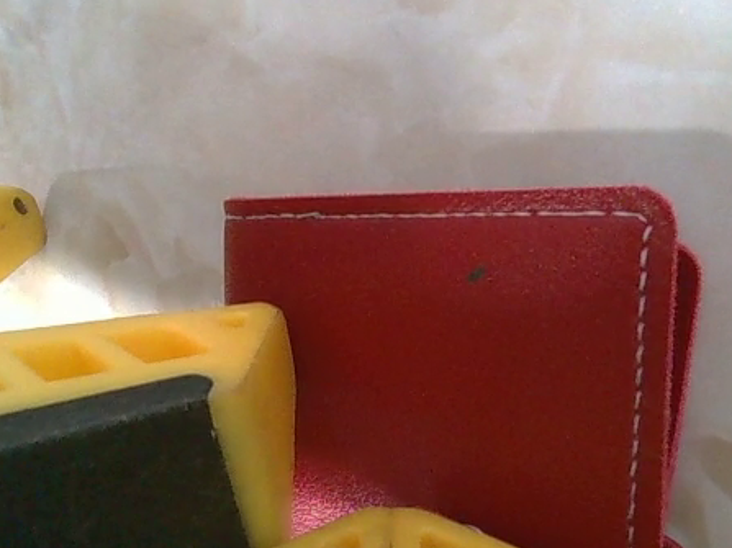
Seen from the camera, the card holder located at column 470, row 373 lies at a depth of 8.7 cm.
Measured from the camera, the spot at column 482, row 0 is 9.5 cm away.
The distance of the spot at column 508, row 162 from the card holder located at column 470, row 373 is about 3.2 cm.
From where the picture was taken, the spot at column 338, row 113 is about 11.2 cm away.
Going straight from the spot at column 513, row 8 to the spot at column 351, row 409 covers 6.3 cm.
